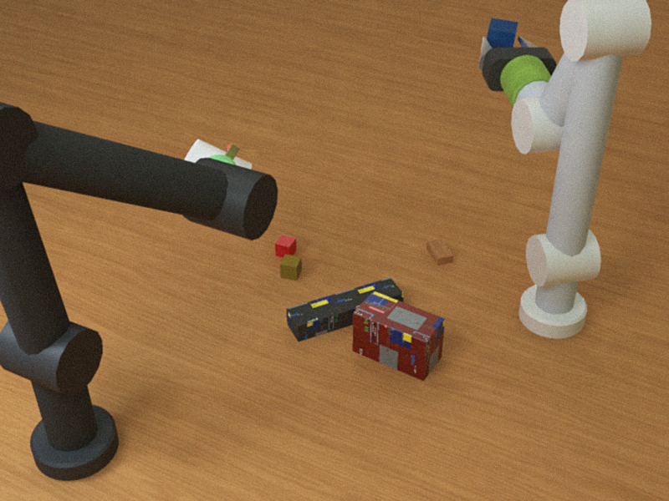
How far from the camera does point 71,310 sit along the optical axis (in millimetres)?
1501

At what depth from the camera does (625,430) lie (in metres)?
1.290

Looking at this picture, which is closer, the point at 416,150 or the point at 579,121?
the point at 579,121

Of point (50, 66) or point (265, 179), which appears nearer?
point (265, 179)

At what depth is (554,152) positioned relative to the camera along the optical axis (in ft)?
6.202

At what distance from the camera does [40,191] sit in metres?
1.782

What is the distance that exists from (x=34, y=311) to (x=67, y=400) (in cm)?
16.0

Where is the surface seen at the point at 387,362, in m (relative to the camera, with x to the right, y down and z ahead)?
(0.081, 0.172, 1.389)

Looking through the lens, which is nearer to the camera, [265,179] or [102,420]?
[265,179]

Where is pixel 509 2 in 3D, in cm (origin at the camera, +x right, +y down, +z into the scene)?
(48.7, -69.2, 252.5)

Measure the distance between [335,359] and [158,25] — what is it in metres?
1.348

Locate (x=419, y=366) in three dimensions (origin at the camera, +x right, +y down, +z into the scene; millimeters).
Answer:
(127, 173, 1355)

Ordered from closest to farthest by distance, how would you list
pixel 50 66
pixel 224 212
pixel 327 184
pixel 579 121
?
pixel 224 212, pixel 579 121, pixel 327 184, pixel 50 66

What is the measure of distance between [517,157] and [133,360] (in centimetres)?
90.9

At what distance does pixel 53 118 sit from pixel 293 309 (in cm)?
88.6

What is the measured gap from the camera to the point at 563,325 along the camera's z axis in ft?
4.658

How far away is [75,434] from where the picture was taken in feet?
3.952

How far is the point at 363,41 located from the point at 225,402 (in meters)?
1.271

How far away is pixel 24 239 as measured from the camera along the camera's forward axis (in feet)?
3.281

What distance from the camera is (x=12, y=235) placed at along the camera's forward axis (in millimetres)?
987

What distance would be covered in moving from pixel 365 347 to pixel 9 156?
0.655 metres

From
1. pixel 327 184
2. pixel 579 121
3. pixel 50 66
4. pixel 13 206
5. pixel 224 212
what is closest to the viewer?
pixel 13 206

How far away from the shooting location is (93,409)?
1228 mm
